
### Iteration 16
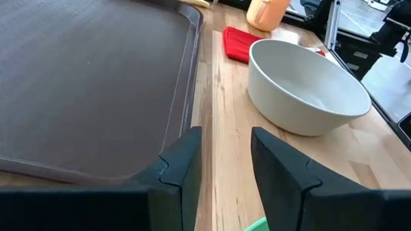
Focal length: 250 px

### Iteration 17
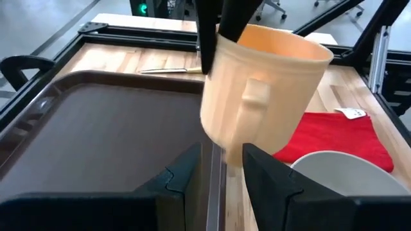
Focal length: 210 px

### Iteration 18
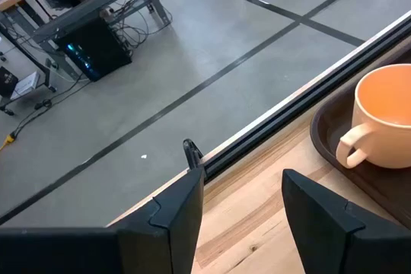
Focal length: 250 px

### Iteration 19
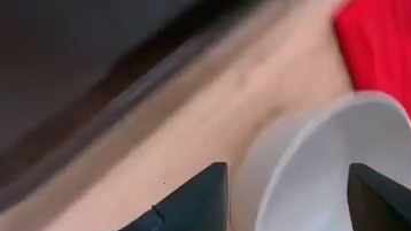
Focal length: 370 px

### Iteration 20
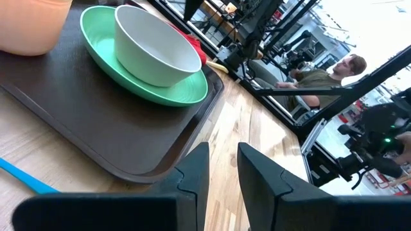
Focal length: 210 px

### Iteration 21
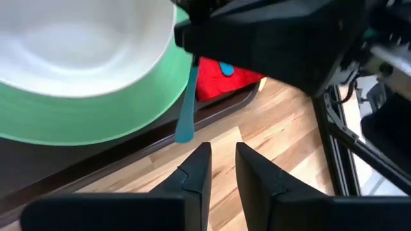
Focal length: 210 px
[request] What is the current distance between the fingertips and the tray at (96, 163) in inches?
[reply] 6.7 in
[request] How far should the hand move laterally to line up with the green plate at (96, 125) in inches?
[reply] 4.7 in to the left
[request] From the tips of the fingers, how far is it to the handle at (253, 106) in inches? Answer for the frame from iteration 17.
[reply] 1.7 in
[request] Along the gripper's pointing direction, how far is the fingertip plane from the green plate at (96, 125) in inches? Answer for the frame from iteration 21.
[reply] 3.7 in
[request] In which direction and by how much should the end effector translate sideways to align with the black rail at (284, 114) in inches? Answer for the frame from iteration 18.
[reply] 3.2 in to the right
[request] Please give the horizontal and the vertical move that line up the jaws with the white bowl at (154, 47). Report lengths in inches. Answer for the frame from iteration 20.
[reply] 4.9 in to the left / 1.8 in up
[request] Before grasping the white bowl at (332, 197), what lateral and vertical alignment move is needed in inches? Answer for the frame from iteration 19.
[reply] 2.2 in to the right / 5.2 in down
